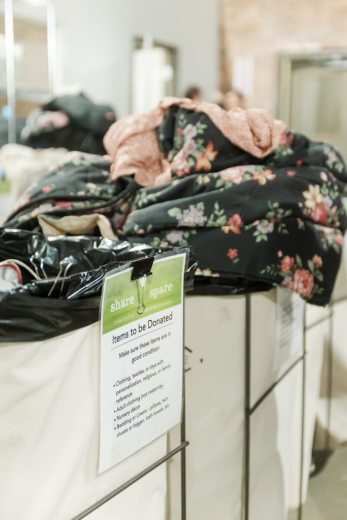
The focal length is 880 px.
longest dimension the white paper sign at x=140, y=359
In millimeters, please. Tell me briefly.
The longest visible dimension of the white paper sign at x=140, y=359 is 262 mm.
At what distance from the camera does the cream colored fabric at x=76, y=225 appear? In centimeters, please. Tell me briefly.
Looking through the camera, the cream colored fabric at x=76, y=225 is about 142.0 cm away.
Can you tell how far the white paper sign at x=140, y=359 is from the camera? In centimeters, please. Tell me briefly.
Looking through the camera, the white paper sign at x=140, y=359 is about 114.9 cm away.
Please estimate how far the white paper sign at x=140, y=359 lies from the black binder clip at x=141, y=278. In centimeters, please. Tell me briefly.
Straight-line distance, the white paper sign at x=140, y=359 to the black binder clip at x=141, y=278: 10.9 cm.
